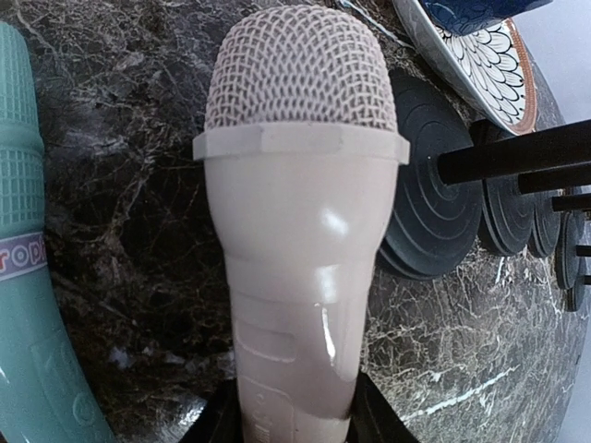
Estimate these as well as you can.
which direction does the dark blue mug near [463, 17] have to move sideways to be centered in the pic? left
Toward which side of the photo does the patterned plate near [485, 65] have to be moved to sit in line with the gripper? left
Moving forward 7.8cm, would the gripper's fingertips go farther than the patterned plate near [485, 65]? no
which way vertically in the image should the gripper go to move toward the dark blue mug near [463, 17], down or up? up
